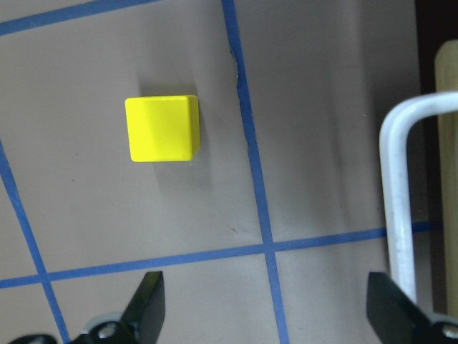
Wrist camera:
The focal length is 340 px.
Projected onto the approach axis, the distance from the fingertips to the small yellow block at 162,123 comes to 109 mm.
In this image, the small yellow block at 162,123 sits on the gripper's left.
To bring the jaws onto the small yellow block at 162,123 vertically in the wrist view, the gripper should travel 53 mm up.
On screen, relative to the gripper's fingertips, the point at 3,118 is higher.
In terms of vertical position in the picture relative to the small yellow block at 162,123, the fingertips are further down.
